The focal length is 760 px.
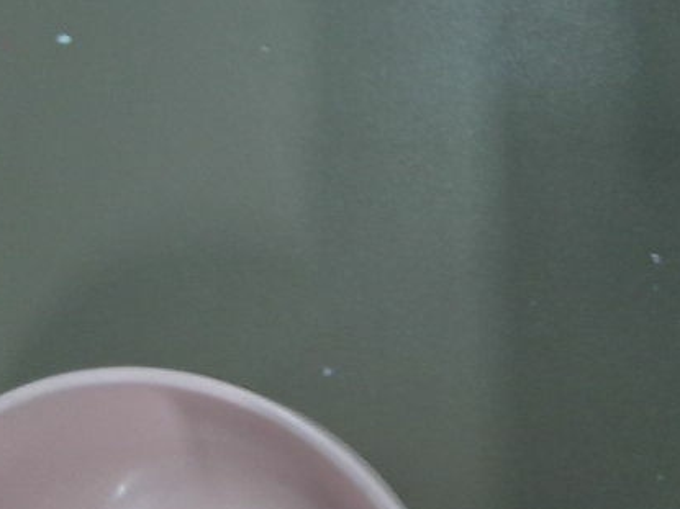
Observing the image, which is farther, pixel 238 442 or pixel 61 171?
pixel 61 171

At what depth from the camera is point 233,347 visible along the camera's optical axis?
214mm

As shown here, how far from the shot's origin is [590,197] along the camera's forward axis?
20.0 cm

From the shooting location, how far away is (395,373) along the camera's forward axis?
20.4cm

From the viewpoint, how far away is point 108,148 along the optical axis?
0.751ft

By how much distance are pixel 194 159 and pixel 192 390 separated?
0.241ft

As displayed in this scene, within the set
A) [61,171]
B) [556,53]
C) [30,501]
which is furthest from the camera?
[61,171]

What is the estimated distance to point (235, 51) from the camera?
225 mm

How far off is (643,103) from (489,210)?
0.050 meters

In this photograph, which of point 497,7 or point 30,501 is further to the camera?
point 497,7

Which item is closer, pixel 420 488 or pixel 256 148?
pixel 420 488

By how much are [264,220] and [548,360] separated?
0.287 feet

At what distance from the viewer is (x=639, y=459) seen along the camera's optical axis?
0.189m

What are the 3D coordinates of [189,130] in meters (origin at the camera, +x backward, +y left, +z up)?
(-0.225, 0.043, 0.036)

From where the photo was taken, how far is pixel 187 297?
0.716ft

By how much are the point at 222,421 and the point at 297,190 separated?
0.223 ft

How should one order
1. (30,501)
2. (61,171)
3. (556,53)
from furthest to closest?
1. (61,171)
2. (556,53)
3. (30,501)

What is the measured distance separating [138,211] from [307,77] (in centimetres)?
6.2

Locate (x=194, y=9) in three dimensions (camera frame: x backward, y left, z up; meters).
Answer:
(-0.229, 0.042, 0.072)

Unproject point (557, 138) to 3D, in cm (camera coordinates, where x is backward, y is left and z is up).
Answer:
(-20.4, -5.9, 3.2)

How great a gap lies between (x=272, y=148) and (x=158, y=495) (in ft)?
0.325

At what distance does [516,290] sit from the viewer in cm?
20.1

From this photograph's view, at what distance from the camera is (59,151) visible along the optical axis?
232 mm
